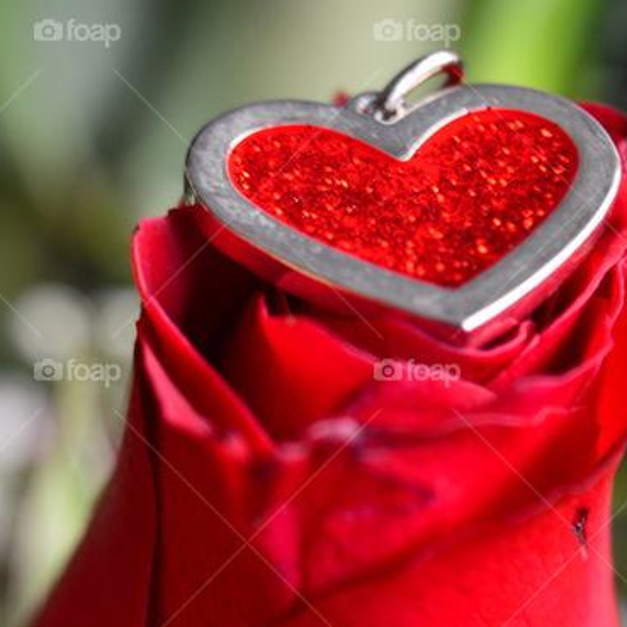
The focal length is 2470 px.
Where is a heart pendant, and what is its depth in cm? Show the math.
Position in the image: (410, 194)
Opposite edges: (189, 187), (614, 197)
Size in the image = √((614 - 189)² + (197 - 187)²) = 425 px
Actual size ≈ 2.3 cm
Depth = focal length · actual size / size in the image = 2470 · 2.3 / 425 = 13.4 cm
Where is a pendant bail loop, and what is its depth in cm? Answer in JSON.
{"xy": [410, 84], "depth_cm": 14.2}
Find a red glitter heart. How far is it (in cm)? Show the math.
Position in the image: (417, 191)
Opposite edges: (240, 187), (570, 184)
Size in the image = √((570 - 240)² + (187 - 184)²) = 330 px
Actual size ≈ 1.8 cm
Depth = focal length · actual size / size in the image = 2470 · 1.8 / 330 = 13.5 cm
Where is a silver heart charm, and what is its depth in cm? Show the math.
Position in the image: (403, 143)
Opposite edges: (186, 177), (607, 208)
Size in the image = √((607 - 186)² + (208 - 177)²) = 422 px
Actual size ≈ 2.2 cm
Depth = focal length · actual size / size in the image = 2470 · 2.2 / 422 = 12.9 cm
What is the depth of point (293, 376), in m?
0.124
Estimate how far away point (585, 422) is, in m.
0.118
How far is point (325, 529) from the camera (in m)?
0.118
